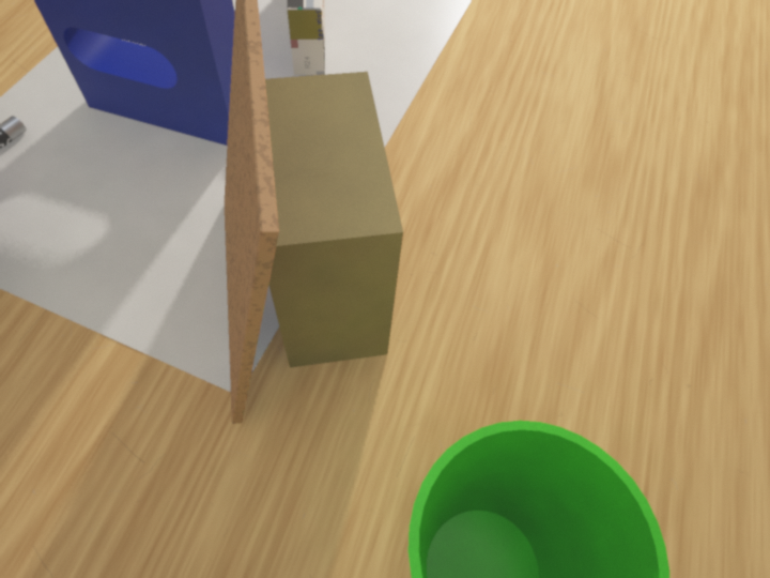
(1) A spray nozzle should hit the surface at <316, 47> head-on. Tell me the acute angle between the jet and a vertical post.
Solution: approximately 90 degrees
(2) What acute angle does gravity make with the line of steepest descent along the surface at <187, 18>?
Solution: approximately 0 degrees
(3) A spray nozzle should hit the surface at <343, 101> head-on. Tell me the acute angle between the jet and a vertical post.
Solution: approximately 0 degrees
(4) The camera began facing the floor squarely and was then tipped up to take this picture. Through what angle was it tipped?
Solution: approximately 30 degrees
